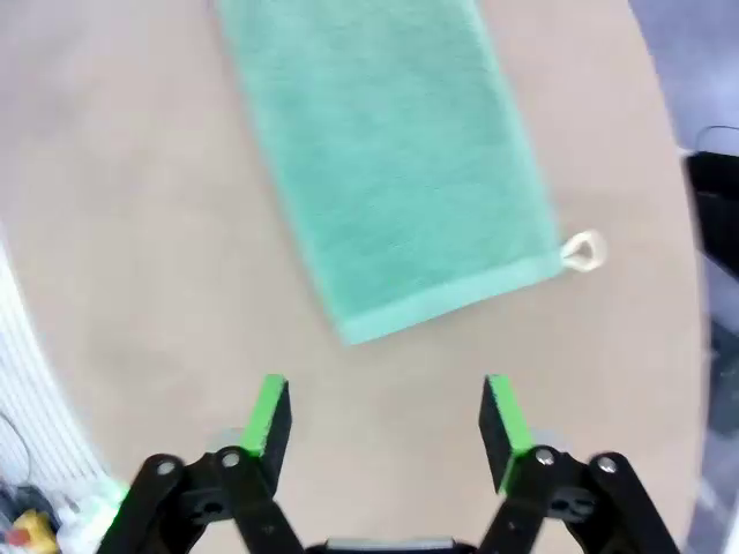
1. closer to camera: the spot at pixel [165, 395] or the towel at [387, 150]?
the towel at [387, 150]
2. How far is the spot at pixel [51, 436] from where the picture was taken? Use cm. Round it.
about 49 cm
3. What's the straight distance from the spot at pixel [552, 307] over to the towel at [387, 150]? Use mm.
about 166 mm
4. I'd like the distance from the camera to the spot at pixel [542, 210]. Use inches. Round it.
about 11 in
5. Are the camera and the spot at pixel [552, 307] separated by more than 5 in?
yes
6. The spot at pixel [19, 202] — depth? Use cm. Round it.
about 27 cm
